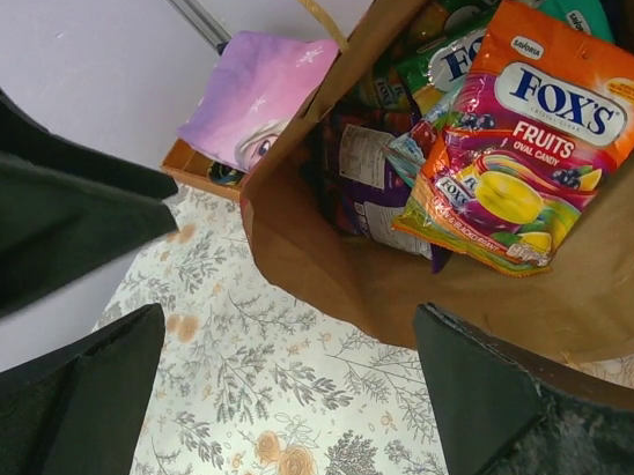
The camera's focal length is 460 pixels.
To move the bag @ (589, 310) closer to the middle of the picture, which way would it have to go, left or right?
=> left
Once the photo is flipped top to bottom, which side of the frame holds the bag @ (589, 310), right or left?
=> right
